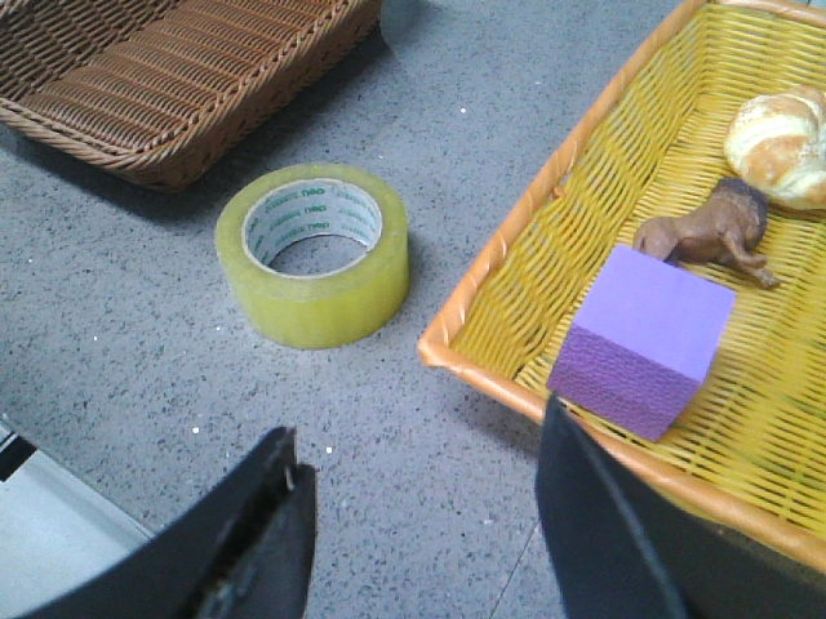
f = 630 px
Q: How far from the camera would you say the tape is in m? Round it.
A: 0.35 m.
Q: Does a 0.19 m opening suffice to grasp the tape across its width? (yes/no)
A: Yes.
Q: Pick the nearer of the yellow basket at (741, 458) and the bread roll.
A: The yellow basket.
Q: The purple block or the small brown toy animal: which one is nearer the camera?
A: The purple block.
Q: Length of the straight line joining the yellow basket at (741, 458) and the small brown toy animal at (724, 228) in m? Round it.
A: 0.13 m.
